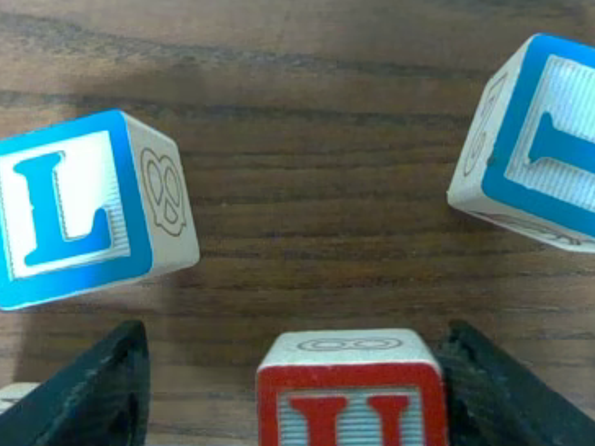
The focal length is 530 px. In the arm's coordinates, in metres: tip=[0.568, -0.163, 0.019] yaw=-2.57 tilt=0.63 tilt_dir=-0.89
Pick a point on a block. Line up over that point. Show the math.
Block: pixel (85, 218)
Where the gripper would land: (283, 351)
Gap right in the picture ≈ -0.034 m
Gap up in the picture ≈ 0.023 m
Picture right, in the arm's axes = (cos(yaw), sin(yaw)) = (cos(-2.57), sin(-2.57)) = (-0.841, -0.541)
Picture up, in the arm's axes = (-sin(yaw), cos(yaw)) = (0.541, -0.841)
Move = gap right × picture right + gap up × picture up = -0.034 × (-0.841, -0.541) + 0.023 × (0.541, -0.841) = (0.041, -0.001) m
New position = tip + move = (0.568, -0.163) + (0.041, -0.001) = (0.609, -0.164) m
Distance to move = √(0.041² + (-0.001)²) = 0.041 m
Already lined up (within 0.02 m)? 0.041 ≥ 0.02, so no
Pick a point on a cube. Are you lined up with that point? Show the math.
Cube: pixel (347, 383)
Where the gripper would land: (283, 351)
Gap right in the picture ≈ 0.011 m
Gap up in the picture ≈ -0.003 m
Picture right, in the arm's axes = (cos(yaw), sin(yaw)) = (cos(-2.57), sin(-2.57)) = (-0.841, -0.541)
Picture up, in the arm's axes = (-sin(yaw), cos(yaw)) = (0.541, -0.841)
Move = gap right × picture right + gap up × picture up = 0.011 × (-0.841, -0.541) + (-0.003) × (0.541, -0.841) = (-0.011, -0.003) m
New position = tip + move = (0.568, -0.163) + (-0.011, -0.003) = (0.557, -0.166) m
Distance to move = √((-0.011)² + (-0.003)²) = 0.011 m
Lined up (within 0.02 m)? 0.011 < 0.02, so yes
